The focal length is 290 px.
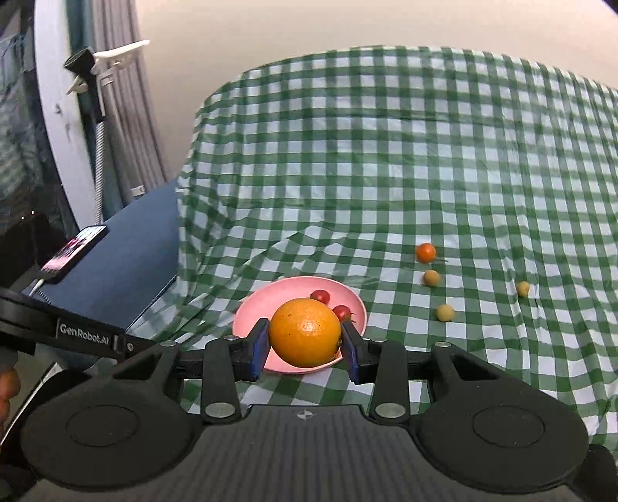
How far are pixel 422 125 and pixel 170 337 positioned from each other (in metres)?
0.69

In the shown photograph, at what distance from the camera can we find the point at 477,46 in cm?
54.6

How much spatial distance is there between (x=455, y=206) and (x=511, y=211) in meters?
0.14

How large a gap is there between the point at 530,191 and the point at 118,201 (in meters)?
1.22

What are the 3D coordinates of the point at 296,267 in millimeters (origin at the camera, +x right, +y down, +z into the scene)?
(-19, 17, 555)

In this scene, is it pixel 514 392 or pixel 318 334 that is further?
pixel 318 334

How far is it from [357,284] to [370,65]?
536mm

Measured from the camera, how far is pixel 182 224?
0.53 metres

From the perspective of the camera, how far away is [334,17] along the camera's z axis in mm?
631

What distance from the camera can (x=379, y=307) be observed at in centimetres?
45.0

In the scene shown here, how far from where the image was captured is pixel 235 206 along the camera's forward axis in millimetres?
676

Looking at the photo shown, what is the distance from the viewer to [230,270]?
567 millimetres

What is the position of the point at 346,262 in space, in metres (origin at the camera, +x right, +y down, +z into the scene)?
(0.078, 0.007, 0.553)

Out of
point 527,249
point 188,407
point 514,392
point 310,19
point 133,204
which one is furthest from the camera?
point 310,19

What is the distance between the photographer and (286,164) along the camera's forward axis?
2.240 ft

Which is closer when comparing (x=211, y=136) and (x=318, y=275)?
(x=318, y=275)

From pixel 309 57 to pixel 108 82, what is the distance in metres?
0.61

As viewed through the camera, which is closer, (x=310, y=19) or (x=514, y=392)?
(x=514, y=392)

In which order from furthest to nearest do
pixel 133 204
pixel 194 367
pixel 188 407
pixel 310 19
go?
pixel 310 19
pixel 133 204
pixel 188 407
pixel 194 367

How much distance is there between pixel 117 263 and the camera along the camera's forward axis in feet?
1.31

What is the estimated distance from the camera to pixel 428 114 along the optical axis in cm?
58.9

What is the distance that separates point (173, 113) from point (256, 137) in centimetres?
53.8

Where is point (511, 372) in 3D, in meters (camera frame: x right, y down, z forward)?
(0.271, 0.151, 0.289)
